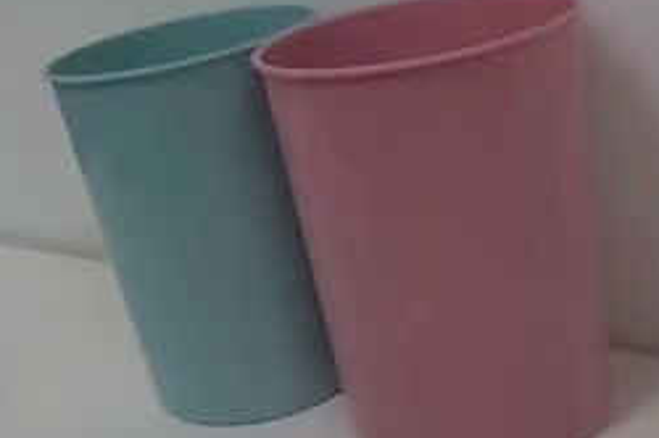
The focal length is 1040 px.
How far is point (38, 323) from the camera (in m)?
0.833
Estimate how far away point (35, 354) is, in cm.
78.0
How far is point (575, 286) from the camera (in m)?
0.517
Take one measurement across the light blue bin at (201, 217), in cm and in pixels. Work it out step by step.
Actual size ~ 26.4 cm
Edges: (177, 20), (208, 426)
Size in the image = sqrt((208 - 177)**2 + (426 - 20)**2) = 407 px
